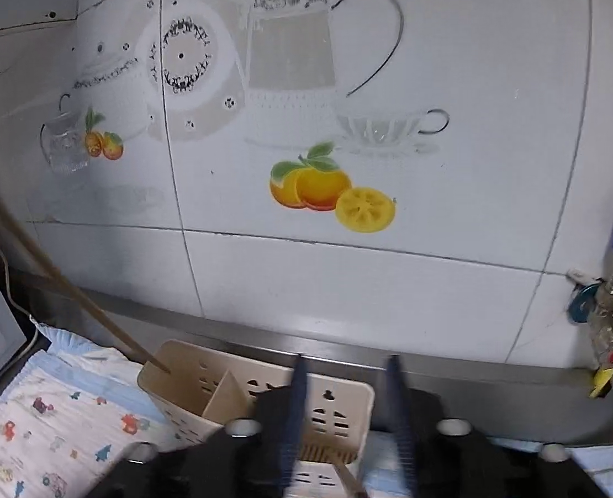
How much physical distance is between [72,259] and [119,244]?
0.132 metres

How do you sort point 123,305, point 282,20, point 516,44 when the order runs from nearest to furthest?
point 516,44 → point 282,20 → point 123,305

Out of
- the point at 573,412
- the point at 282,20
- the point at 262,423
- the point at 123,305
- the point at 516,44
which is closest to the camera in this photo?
the point at 262,423

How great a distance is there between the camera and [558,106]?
6.76 inches

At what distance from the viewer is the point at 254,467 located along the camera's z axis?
64mm

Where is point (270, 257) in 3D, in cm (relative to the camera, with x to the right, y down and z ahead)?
(-3.3, 0.7, 30.5)

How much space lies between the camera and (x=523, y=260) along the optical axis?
23.3 cm

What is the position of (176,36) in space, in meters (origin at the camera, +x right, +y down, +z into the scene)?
(-0.111, -0.177, 0.228)

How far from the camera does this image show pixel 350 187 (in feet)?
0.828

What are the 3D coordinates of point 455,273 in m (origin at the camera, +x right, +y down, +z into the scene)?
(0.121, 0.018, 0.258)

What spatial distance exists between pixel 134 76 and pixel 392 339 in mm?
349

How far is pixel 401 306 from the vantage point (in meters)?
0.290

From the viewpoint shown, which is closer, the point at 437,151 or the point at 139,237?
the point at 437,151

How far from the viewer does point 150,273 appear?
36.7 cm

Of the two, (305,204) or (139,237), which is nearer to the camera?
(305,204)

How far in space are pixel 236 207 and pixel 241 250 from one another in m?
0.043

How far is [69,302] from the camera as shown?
0.438 metres

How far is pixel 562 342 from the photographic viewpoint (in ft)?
0.828

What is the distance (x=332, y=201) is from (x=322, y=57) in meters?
0.111

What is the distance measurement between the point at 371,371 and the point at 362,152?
0.199m

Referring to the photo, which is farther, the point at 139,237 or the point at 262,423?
the point at 139,237

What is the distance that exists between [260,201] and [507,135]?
19.8cm

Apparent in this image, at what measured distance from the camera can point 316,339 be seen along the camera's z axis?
0.336 m
